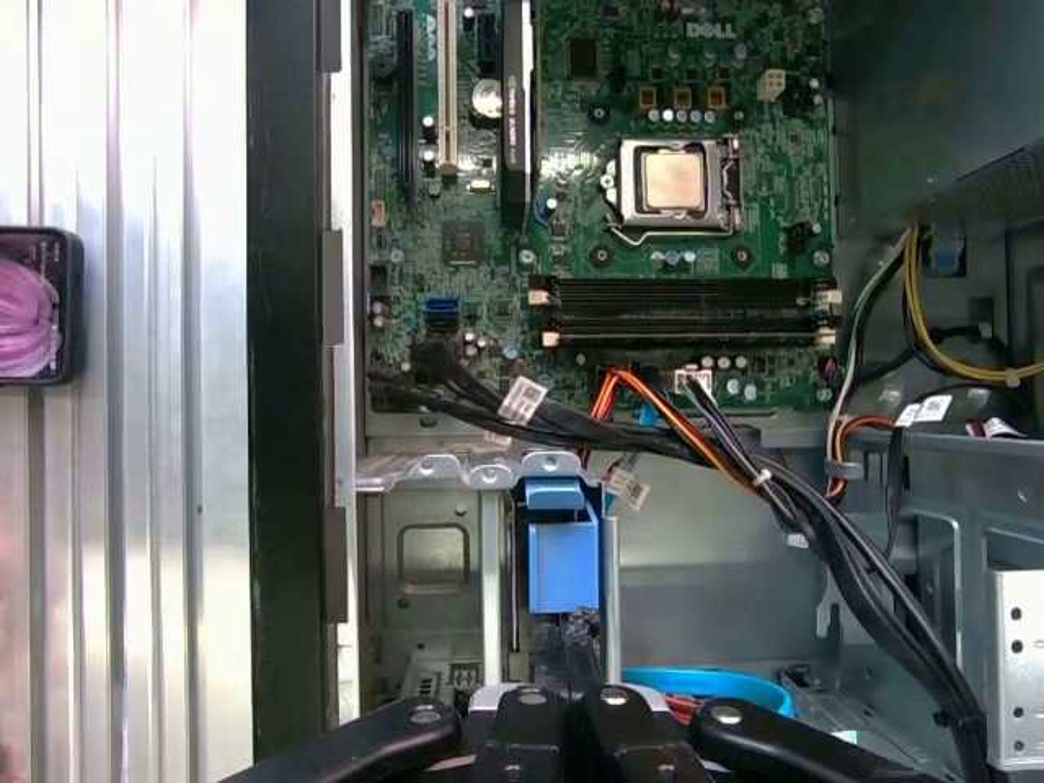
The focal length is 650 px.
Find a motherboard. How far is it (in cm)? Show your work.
Pixel: (599, 172)
Endpoints: (369, 206), (831, 206)
Apparent span = 831 - 369 = 462 px
Actual span: about 24.4 cm
Distance from the camera = focal length * actual span / apparent span = 650 * 24.4 / 462 = 34.3 cm
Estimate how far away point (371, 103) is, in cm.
32.8
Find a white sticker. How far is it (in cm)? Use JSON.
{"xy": [527, 392], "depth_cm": 25.9}
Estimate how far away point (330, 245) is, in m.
0.176
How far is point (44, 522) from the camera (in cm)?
33.3
